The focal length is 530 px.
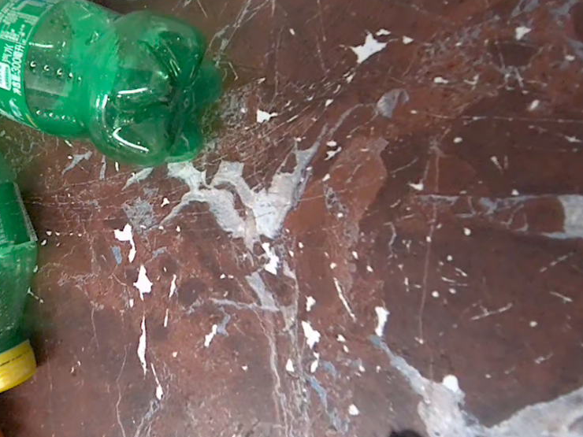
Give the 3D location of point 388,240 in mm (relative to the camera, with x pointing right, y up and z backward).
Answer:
(34, -7, -220)

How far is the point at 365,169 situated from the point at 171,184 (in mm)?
89

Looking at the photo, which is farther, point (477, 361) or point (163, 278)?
point (163, 278)

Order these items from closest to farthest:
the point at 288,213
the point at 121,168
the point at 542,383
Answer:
1. the point at 542,383
2. the point at 288,213
3. the point at 121,168

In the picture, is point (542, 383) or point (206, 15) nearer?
point (542, 383)

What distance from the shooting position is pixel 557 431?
0.205 m

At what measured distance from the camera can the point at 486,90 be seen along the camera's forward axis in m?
0.209

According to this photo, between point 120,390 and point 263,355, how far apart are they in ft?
0.253

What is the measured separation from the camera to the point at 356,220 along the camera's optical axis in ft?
0.731

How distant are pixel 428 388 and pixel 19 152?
23.0 cm

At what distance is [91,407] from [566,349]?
20.1cm

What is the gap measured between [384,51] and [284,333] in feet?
0.375

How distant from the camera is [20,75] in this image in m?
0.203

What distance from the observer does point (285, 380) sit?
23.2cm

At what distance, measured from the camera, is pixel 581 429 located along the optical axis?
0.665ft

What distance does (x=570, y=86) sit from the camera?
0.202 meters

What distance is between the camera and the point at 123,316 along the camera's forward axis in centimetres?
25.7

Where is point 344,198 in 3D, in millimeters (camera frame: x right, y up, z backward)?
(19, 8, -224)

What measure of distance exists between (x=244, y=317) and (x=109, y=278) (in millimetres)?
74

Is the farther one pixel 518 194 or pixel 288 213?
pixel 288 213

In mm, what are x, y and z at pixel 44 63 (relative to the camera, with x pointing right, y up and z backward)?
(-102, 60, -199)

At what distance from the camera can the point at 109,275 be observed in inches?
10.19

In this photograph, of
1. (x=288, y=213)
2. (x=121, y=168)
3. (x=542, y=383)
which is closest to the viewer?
(x=542, y=383)
